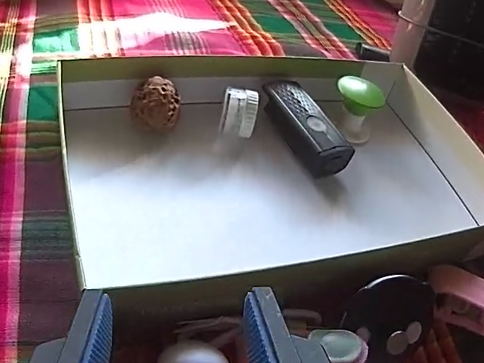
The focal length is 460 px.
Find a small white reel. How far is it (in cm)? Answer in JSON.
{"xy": [239, 112], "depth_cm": 24.9}
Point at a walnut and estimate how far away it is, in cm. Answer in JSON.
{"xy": [153, 101], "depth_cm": 23.9}
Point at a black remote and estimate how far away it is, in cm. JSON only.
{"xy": [306, 127], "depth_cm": 24.6}
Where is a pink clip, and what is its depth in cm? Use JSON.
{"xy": [473, 300], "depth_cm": 17.7}
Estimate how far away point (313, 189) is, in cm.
24.5
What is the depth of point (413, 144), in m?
0.290
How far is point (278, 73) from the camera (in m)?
0.281
